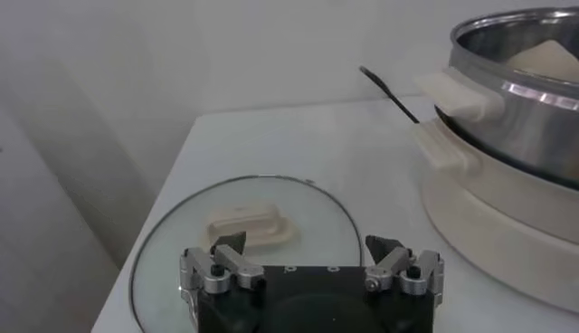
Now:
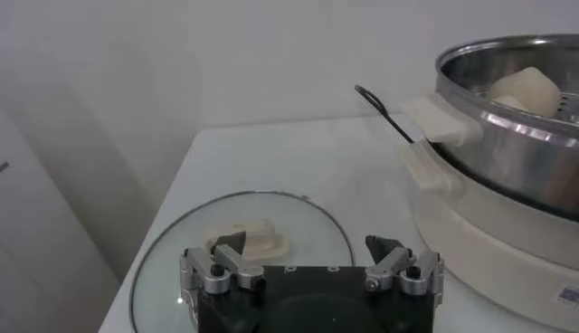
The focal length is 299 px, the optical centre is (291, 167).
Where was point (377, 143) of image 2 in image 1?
[382, 127]
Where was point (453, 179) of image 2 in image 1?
[469, 157]
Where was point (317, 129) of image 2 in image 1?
[320, 113]
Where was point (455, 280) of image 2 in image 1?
[465, 262]
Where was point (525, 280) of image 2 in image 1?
[543, 261]
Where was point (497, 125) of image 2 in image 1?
[519, 95]
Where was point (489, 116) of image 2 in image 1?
[511, 86]
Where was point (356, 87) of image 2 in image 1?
[361, 68]
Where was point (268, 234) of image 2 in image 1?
[272, 219]
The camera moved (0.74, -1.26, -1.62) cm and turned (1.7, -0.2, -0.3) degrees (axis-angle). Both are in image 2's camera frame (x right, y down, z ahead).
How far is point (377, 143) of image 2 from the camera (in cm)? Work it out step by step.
Match in image 1: (382, 127)
Lens distortion: small
Corrected for the turn = (382, 127) rotated by (-1.7, 0.2, 0.3) degrees = (383, 136)
Parallax in y = 136 - 143 = -7 px, too small to triangulate
Depth ~ 61.4 cm
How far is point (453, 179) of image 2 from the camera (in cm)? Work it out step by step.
Match in image 1: (469, 157)
Lens distortion: small
Corrected for the turn = (469, 157) rotated by (-1.7, 0.2, 0.3) degrees = (470, 167)
Parallax in x = 470 - 453 = 17 px
Pixels from centre = 470 - 291 = 179 px
Depth = (focal length * move right - pixels from centre * move ahead) / parallax = (299 * 0.74 - 179 * (-1.62)) / 17 = (221.26 - (-289.98)) / 17 = 511.24 / 17 = 30.1 cm
